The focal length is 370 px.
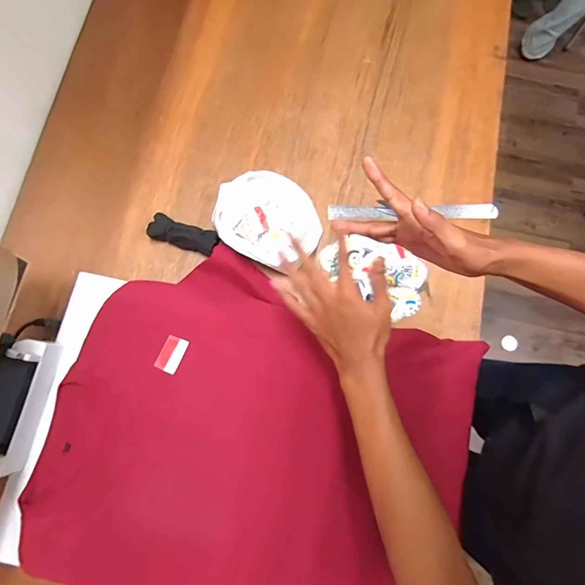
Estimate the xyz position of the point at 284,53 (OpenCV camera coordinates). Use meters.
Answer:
(-0.016, -0.497, 0.773)

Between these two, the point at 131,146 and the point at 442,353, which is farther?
the point at 131,146

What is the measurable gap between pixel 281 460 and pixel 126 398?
255 millimetres

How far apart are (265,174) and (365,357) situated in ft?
1.335

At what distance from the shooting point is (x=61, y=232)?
2.293ft

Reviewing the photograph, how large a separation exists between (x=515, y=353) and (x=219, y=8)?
4.983ft

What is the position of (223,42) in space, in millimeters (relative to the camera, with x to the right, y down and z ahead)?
(-141, -508, 757)

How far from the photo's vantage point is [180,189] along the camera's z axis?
2.350ft

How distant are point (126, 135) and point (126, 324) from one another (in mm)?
415

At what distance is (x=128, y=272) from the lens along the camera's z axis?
0.694 meters

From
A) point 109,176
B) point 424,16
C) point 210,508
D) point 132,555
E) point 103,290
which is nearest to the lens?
point 132,555

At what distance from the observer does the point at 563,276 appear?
1.252ft

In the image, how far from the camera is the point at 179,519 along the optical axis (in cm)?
51.3

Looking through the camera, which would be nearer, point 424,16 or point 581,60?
point 424,16

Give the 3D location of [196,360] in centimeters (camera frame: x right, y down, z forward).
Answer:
(-14.6, 10.3, 56.5)

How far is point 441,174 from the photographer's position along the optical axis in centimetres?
73.6

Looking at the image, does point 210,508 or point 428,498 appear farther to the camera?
point 210,508

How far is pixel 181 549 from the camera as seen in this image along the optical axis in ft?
1.624

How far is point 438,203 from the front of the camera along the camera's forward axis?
724 millimetres

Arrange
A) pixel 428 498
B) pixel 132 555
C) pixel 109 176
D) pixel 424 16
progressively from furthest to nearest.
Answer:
pixel 424 16 > pixel 109 176 > pixel 132 555 > pixel 428 498

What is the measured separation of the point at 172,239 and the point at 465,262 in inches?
20.04

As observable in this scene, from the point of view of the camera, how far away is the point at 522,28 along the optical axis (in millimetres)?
1827

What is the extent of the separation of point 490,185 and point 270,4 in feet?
1.934
